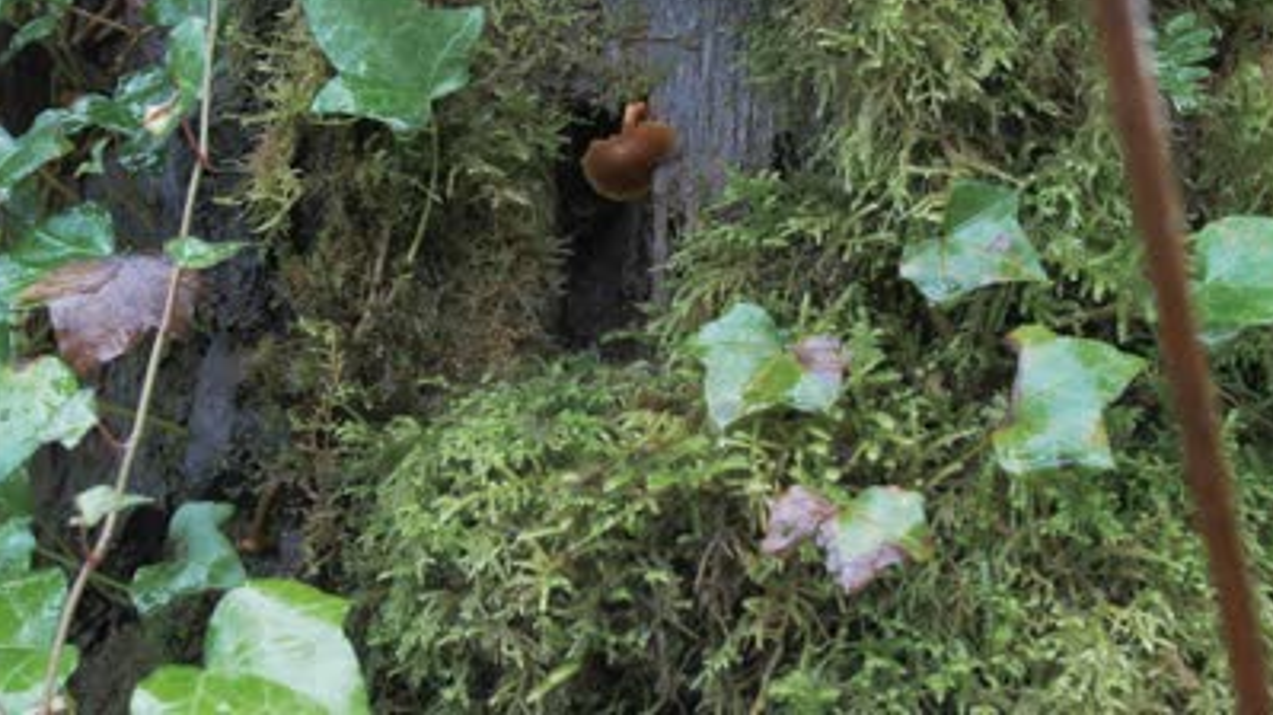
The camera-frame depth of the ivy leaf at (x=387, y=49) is 22 inches.
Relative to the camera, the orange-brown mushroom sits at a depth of 23 inches.
